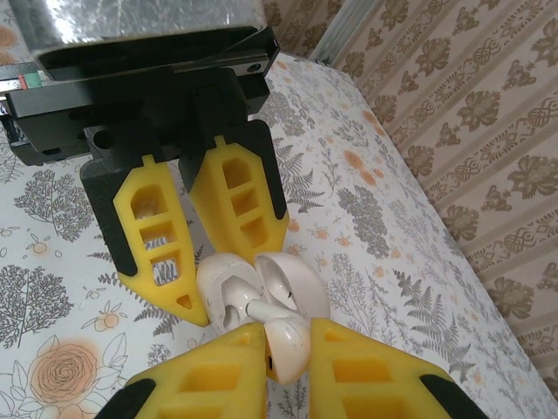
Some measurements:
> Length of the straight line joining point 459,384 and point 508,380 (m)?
0.11 m
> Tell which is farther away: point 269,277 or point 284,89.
point 284,89
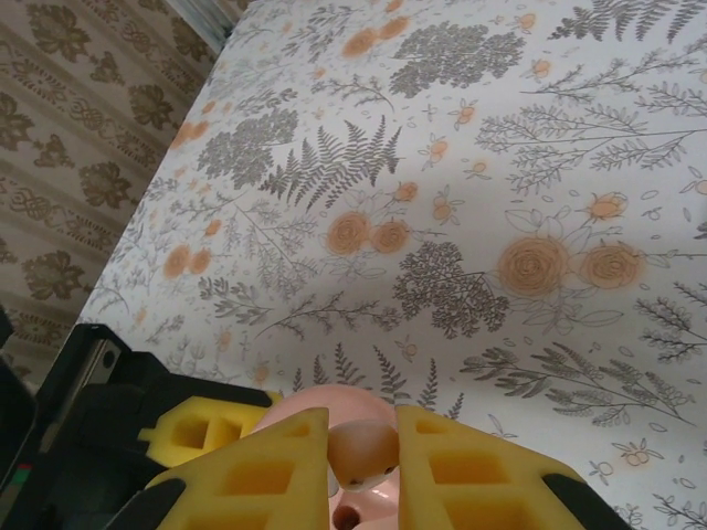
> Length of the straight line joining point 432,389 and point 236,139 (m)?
0.38 m
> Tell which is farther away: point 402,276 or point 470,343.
point 402,276
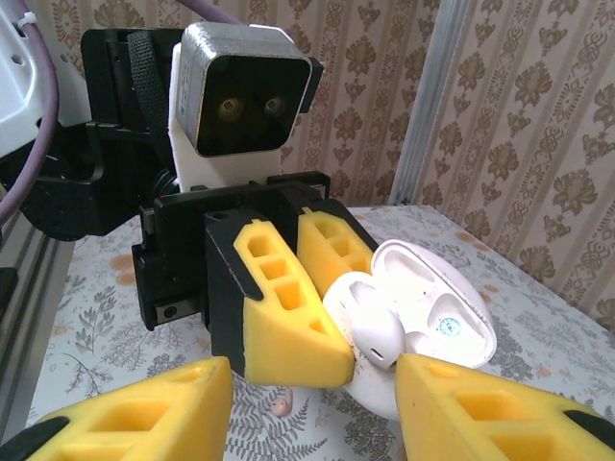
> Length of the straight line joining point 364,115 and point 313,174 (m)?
0.65 m
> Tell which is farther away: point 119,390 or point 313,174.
point 313,174
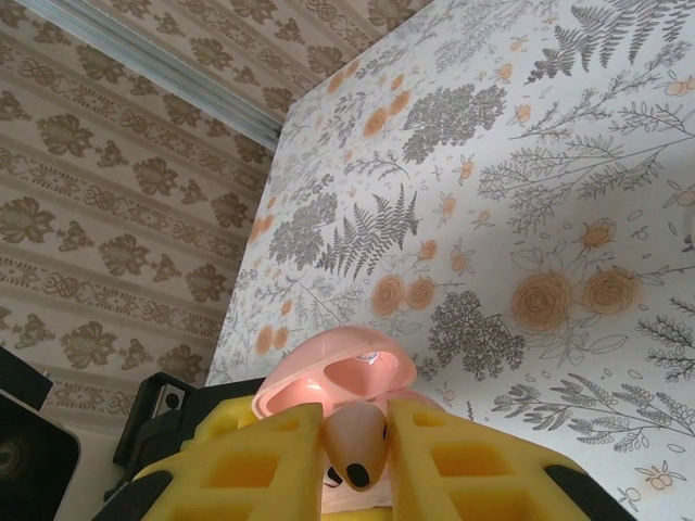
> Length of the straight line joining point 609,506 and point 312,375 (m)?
0.07 m
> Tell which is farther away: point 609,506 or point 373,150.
point 373,150
